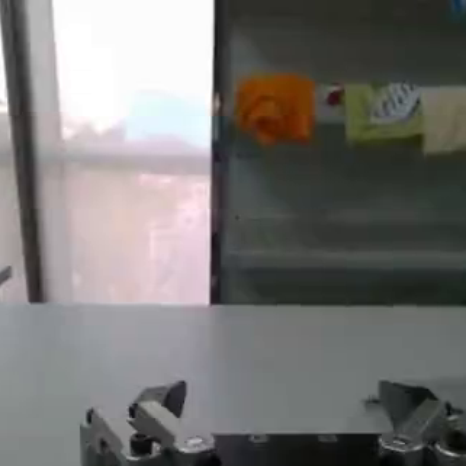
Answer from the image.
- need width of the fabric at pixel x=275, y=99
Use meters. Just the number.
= 0.186
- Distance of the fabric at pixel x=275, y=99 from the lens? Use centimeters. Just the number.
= 111.5
